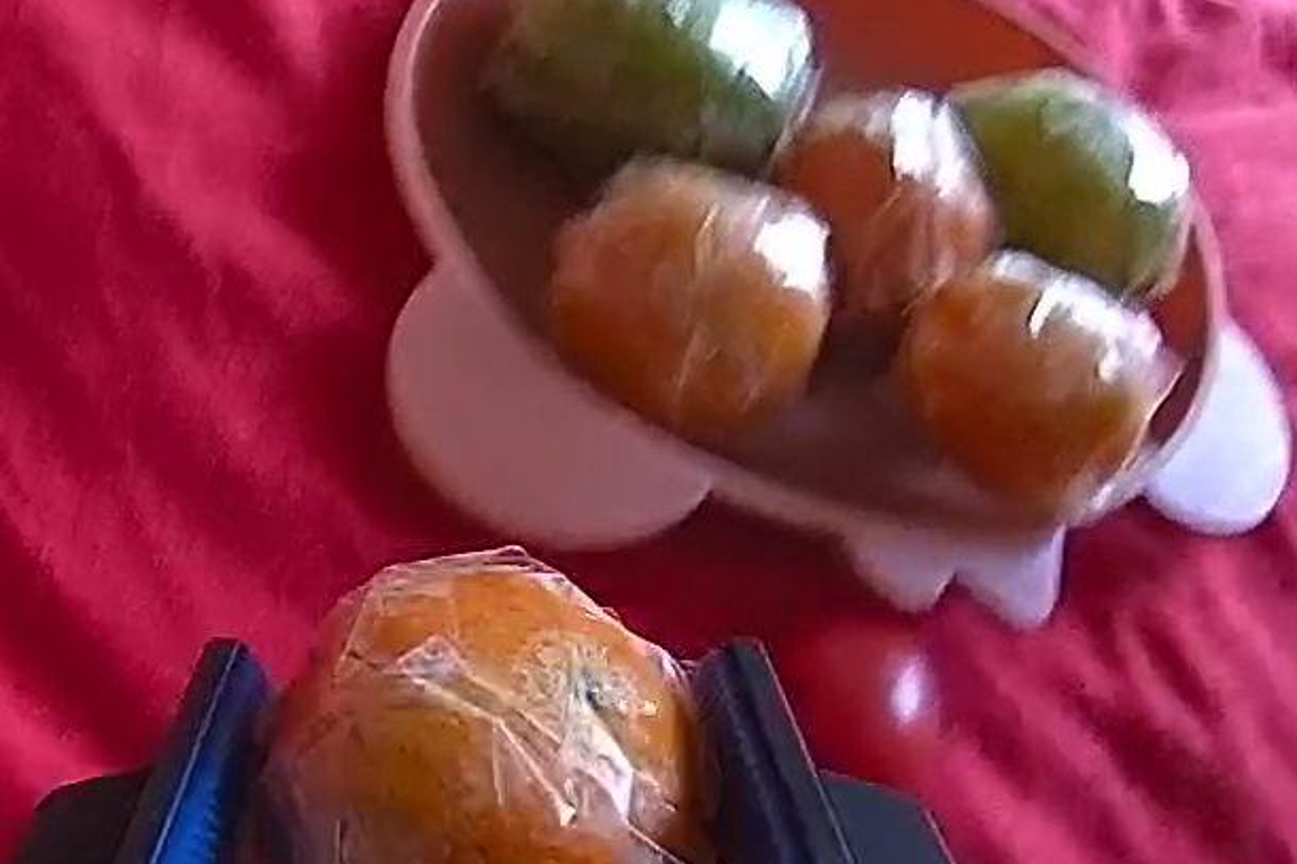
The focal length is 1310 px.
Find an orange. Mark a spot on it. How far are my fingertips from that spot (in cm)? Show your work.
Where the fingertips would meet: at (471, 710), depth ≈ 13.1 cm
Orange: at (487, 790), depth ≈ 9.6 cm
Ahead = object depth - fingertip depth = 9.6 - 13.1 = -3.5 cm
Right of the fingertips ≈ 0.1 cm
Down from the fingertips ≈ -0.3 cm
Straight-line distance = sqrt(ahead^2 + right^2 + down^2) = sqrt((-3.5)^2 + 0.1^2 + (-0.3)^2) = 3.5 cm
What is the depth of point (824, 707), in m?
0.163
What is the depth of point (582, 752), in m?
0.100
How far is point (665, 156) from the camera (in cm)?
20.6
